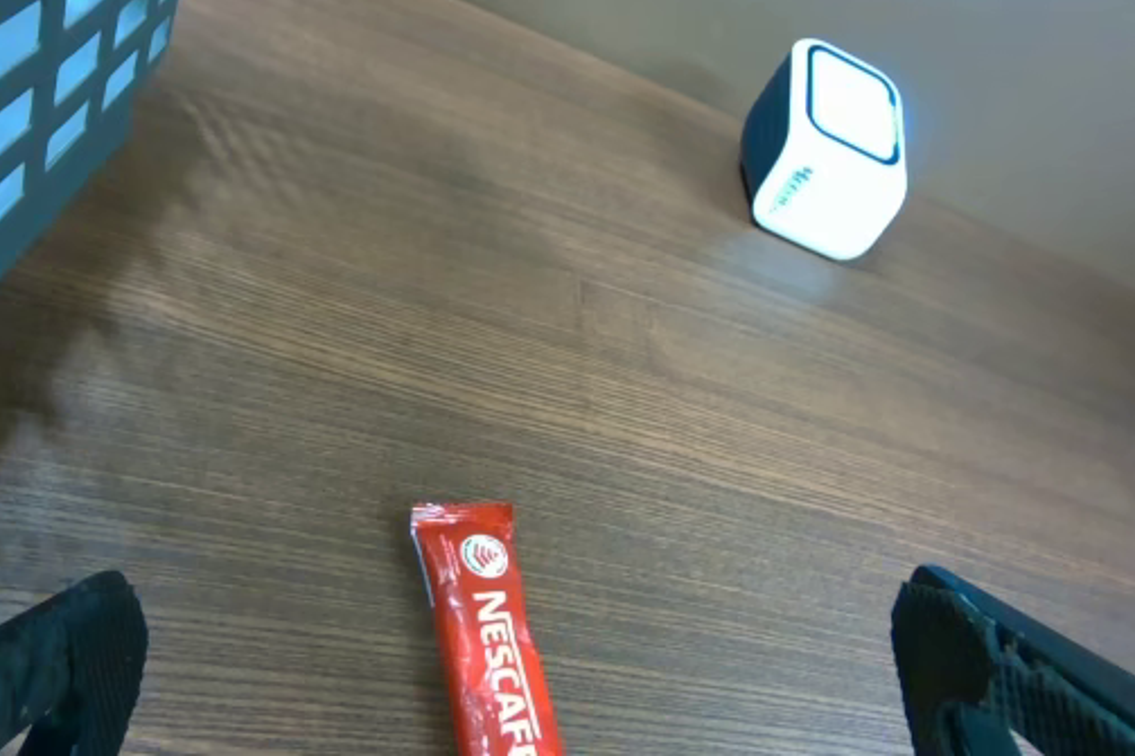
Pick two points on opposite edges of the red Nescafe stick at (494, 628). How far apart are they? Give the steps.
Real size ≈ 2.4 cm
Edge pixels: (442, 640), (525, 622)
Size in the image = √((525 − 442)² + (640 − 622)²) = 85 px
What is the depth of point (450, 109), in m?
0.415
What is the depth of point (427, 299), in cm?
30.2
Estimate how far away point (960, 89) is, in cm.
58.1
